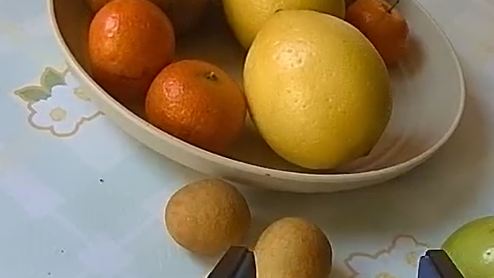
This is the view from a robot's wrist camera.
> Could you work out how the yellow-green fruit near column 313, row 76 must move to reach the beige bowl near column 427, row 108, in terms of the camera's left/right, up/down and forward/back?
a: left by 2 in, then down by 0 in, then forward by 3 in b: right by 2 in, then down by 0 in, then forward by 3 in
b: right by 2 in, then down by 0 in, then forward by 3 in
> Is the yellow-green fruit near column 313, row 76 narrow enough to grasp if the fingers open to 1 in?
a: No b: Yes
a: No
